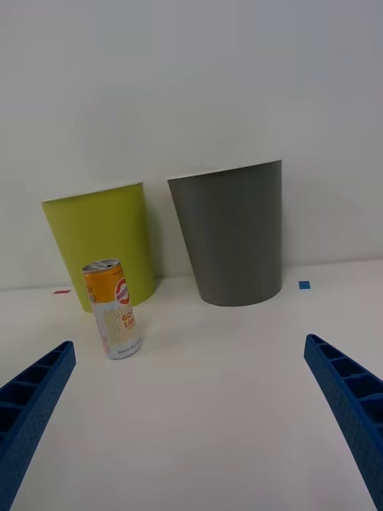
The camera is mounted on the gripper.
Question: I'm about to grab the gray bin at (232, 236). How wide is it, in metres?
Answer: It measures about 0.167m.

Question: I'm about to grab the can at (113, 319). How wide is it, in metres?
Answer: It measures about 0.051m.

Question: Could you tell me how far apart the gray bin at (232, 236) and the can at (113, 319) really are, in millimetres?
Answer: Looks like 217mm.

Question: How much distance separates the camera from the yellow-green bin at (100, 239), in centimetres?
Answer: Estimated at 55.2cm.

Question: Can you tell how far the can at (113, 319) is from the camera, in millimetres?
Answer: It's about 417mm away.

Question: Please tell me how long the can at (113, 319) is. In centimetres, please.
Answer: Estimated 14.1cm.

